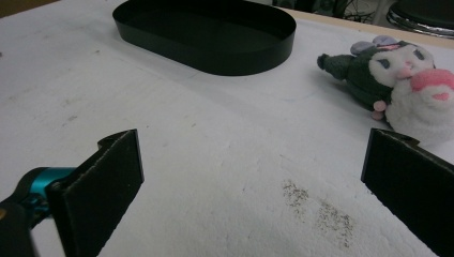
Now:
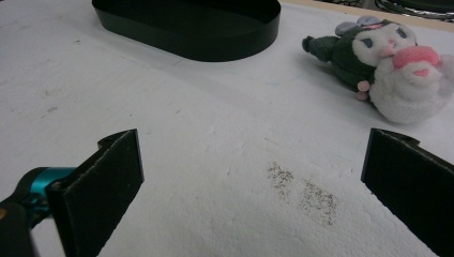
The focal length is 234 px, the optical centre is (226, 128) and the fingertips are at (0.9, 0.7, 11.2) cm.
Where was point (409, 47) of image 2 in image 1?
[427, 70]
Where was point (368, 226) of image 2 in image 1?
[386, 250]
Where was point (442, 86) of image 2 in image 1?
out of view
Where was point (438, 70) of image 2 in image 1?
out of view
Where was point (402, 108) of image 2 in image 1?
[420, 130]
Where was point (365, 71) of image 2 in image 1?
[382, 91]
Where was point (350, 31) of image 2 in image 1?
[366, 51]
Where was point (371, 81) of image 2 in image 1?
[388, 102]
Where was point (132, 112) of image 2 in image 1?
[149, 124]
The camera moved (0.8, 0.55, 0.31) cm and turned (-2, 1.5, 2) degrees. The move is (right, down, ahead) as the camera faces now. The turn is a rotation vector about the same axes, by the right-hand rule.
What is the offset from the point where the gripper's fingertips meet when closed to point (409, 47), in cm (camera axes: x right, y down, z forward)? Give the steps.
Same point in image 1: (427, 70)
Lens distortion: small
With the camera's turn undone = (427, 70) rotated by (2, -1.5, -2) degrees = (416, 56)
Parallax in y = 56 − 47 = 9 px, too small to triangulate
Depth ≈ 16.9 cm
Right of the camera ≈ 13.4 cm
Down from the camera ≈ -5.9 cm
Offset = (right, down, depth) − fingertips = (13.4, -5.9, 16.9) − (0.9, 0.7, 11.2) = (12.5, -6.6, 5.7) cm
Between the fingers? no
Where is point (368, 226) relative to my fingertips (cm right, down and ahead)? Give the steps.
Same point in image 1: (386, 250)
Lens distortion: small
With the camera's turn undone = (386, 250) rotated by (2, -1.5, -2) degrees = (378, 232)
Parallax in x = 378 − 368 = 10 px
Pixels from centre = 378 − 226 = 152 px
Depth = (focal length × move right − pixels from centre × move ahead) ÷ parallax = (234 × 0.8 − 152 × 0.31) ÷ 10 = (187.2 − 47.12) ÷ 10 = 140.08 ÷ 10 = 14.0 cm
Right of the camera ≈ 8.6 cm
Down from the camera ≈ 6.0 cm
Offset = (right, down, depth) − fingertips = (8.6, 6.0, 14.0) − (0.9, 0.7, 11.2) = (7.7, 5.3, 2.8) cm
Between the fingers? no
